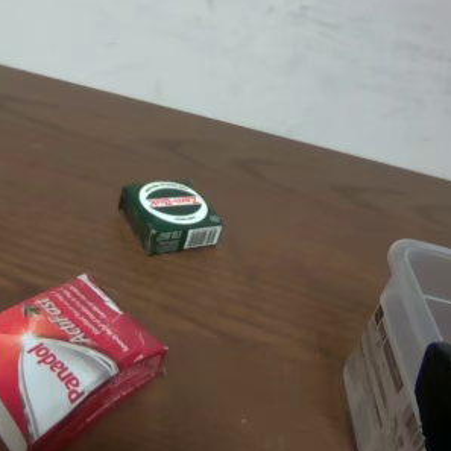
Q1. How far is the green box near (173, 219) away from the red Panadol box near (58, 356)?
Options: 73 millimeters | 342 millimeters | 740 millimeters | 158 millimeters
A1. 158 millimeters

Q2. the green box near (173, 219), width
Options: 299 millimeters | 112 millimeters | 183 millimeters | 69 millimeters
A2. 69 millimeters

